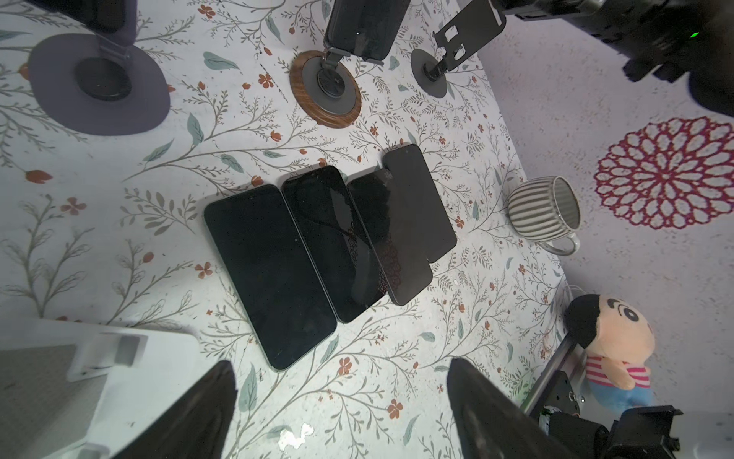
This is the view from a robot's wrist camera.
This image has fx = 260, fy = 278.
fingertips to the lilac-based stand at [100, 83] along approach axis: 163 mm
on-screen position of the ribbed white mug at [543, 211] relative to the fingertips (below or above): above
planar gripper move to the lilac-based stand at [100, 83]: left 184 mm, up 92 mm
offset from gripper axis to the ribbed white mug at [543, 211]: right 316 mm, down 71 mm
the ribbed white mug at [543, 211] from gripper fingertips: 444 mm
